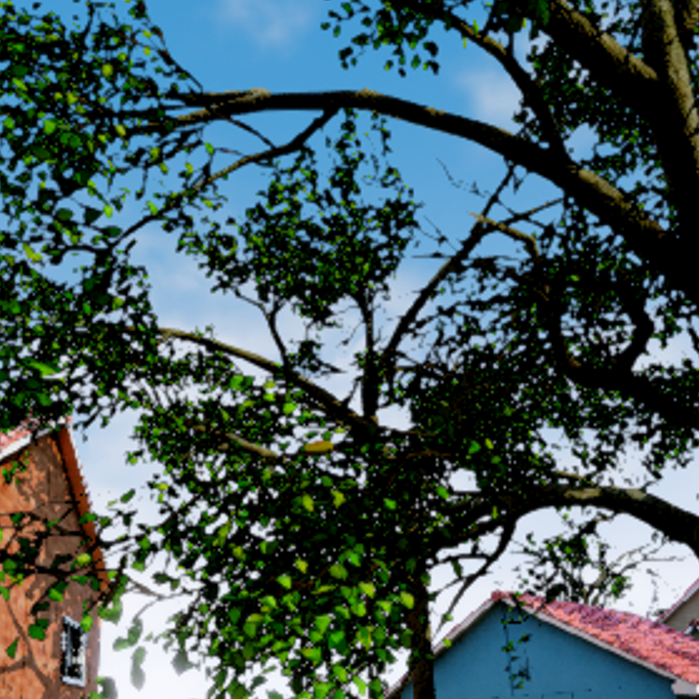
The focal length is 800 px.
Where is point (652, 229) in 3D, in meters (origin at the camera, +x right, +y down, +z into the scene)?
(2.63, -0.96, 7.19)

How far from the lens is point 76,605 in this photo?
1788 centimetres

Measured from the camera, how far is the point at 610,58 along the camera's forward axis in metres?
7.04

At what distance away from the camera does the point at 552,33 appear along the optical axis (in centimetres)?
724

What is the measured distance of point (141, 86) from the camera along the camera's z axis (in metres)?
8.54

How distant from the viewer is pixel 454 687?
955 inches

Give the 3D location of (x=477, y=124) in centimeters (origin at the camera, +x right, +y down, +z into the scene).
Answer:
(125, -208, 834)

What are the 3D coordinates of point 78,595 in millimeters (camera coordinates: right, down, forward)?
(-6337, 5846, 18166)

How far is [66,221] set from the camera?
18.5ft

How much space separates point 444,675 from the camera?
24644 mm

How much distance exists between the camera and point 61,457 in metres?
17.7

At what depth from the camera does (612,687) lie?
21.1 meters
